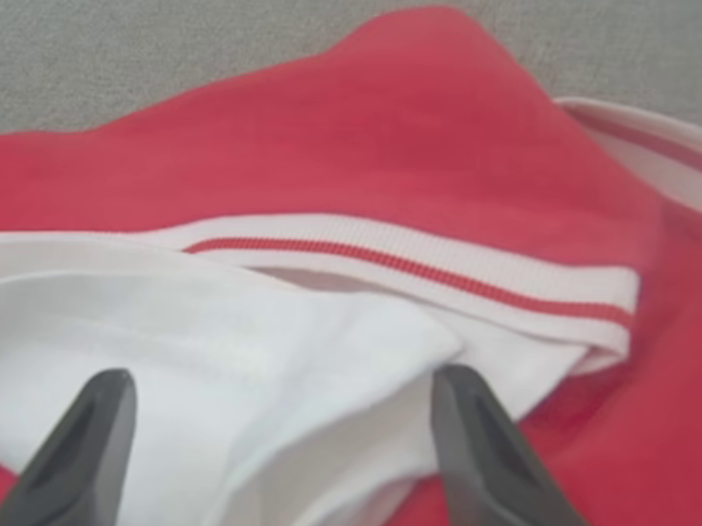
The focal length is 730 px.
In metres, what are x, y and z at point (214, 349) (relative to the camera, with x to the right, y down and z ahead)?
(-0.023, 0.015, 0.122)

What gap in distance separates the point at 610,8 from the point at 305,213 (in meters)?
0.116

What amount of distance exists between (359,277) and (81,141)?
91 mm

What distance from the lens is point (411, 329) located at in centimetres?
11.4

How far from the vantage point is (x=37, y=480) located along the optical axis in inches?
3.09

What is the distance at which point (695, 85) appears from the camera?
0.582 feet

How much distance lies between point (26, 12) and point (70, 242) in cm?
21.5

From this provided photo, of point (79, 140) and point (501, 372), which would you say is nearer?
point (501, 372)

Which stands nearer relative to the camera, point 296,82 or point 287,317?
point 287,317

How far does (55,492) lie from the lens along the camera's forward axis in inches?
2.99

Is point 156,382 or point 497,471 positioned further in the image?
point 156,382

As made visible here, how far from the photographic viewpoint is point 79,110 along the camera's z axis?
241mm

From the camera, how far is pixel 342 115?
14.9cm

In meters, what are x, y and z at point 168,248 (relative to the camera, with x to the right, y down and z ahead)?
(-0.035, -0.003, 0.139)

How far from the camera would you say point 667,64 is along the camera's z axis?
184 mm

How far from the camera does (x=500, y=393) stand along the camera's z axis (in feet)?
0.371

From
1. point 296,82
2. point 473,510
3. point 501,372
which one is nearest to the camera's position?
point 473,510

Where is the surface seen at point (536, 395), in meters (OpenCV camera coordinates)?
(0.027, 0.020, 0.111)

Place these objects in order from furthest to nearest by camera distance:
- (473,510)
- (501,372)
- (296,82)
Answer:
(296,82) → (501,372) → (473,510)

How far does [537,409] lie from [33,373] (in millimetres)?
87

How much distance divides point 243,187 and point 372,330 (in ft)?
0.160

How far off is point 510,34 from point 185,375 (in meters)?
0.135

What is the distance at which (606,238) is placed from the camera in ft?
0.403
